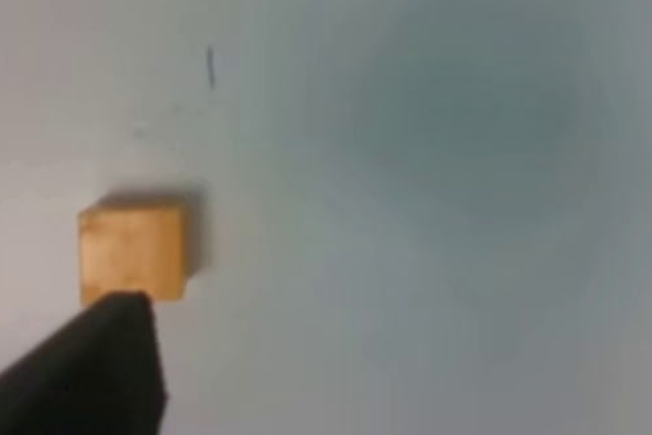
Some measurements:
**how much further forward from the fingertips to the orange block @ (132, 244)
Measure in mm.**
roughly 211 mm

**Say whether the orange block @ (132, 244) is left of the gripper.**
yes

